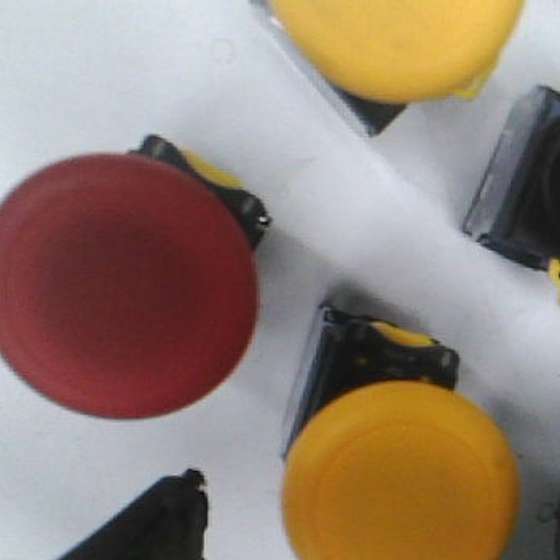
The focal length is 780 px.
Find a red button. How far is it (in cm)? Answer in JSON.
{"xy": [118, 286], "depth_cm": 11.0}
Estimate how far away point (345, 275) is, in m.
0.192
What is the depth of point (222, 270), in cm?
11.3
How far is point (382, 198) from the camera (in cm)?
19.0
